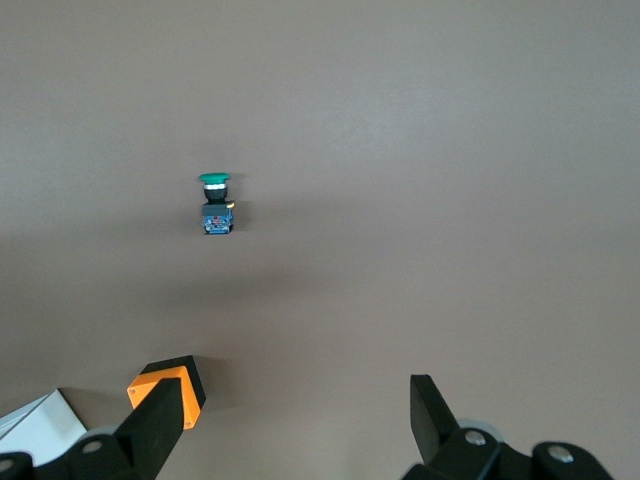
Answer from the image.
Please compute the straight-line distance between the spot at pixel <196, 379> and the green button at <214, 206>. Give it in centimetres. 26.2 centimetres
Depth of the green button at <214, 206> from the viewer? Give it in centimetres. 50.3 centimetres
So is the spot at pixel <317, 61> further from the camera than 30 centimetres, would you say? Yes
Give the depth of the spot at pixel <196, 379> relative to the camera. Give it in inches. 22.4 inches
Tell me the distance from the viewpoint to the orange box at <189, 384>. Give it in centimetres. 54.2 centimetres
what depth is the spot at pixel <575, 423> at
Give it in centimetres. 60.3 centimetres
